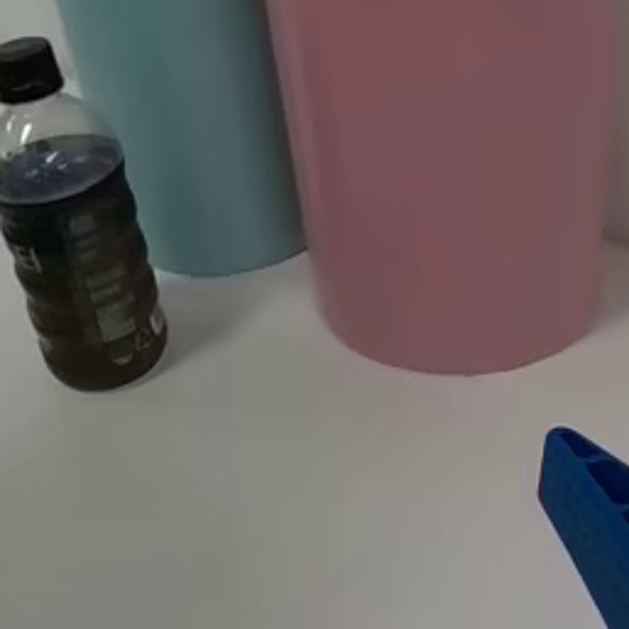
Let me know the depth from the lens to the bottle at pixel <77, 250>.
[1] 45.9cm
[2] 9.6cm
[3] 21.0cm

[1]

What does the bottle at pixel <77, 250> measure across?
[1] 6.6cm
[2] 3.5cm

[1]

